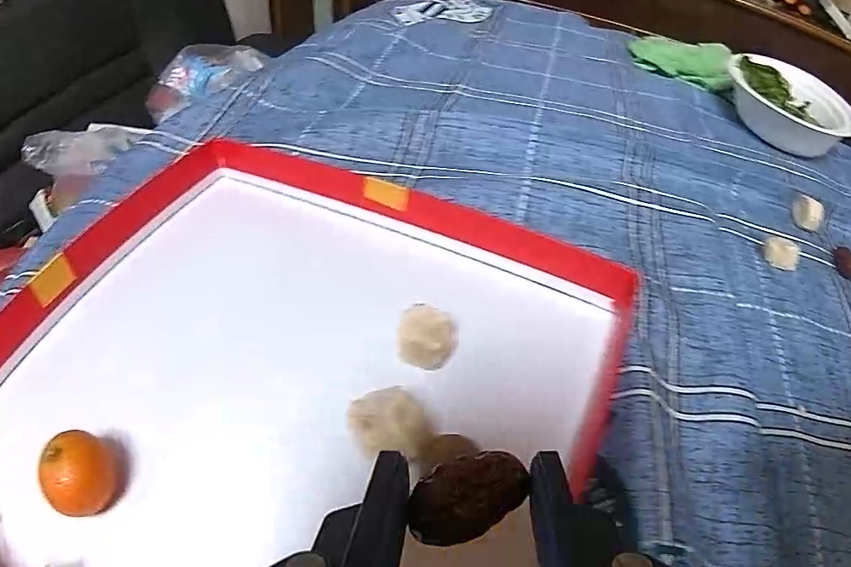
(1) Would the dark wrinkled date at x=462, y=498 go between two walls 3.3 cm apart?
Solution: Yes
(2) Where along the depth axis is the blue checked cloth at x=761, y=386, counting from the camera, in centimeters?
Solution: 22.7
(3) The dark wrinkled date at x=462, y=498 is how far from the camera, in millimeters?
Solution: 114
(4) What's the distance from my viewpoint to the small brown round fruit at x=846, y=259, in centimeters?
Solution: 29.2
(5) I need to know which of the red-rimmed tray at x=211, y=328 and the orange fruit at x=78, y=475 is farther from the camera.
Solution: red-rimmed tray
